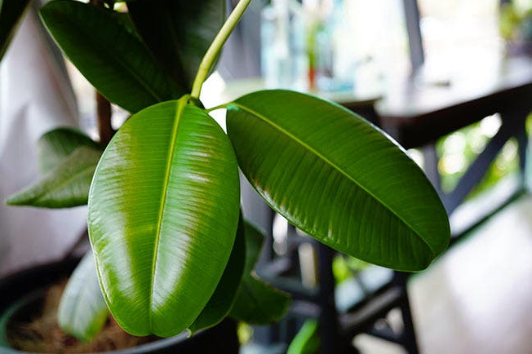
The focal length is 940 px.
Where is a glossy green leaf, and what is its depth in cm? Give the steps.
Position in the image: (163, 217)
Edges: (147, 334), (179, 99)
Size in pixels = sqrt((179 - 147)**2 + (334 - 99)**2) = 237 px
Actual size ~ 18.0 cm
Distance from the camera = focal length * actual size / size in pixels = 940 * 18.0 / 237 = 71.4 cm
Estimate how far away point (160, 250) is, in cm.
70.5
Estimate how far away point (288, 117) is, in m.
0.801
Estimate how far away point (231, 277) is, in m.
0.812
